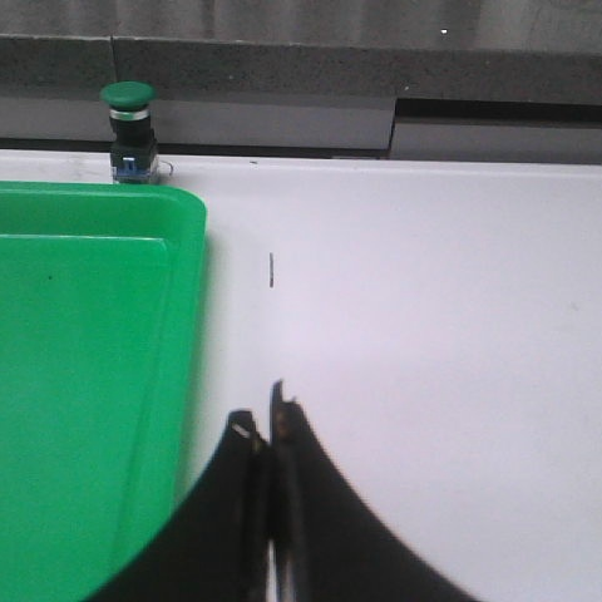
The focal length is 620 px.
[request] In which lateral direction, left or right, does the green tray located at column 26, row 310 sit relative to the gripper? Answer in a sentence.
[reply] The lateral correction needed for the green tray is to the left.
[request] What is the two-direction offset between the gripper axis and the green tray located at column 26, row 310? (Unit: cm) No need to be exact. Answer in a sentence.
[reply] Aligning the claw with the green tray located at column 26, row 310 in the tool frame takes 13 cm left and 7 cm down.
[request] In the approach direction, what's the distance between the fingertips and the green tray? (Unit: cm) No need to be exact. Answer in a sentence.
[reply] For the fingertips to be even with the green tray, the arm must advance 23 cm.
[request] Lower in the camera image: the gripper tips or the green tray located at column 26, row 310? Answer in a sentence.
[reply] The gripper tips are lower in the camera image.
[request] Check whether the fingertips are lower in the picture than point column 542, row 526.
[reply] No.
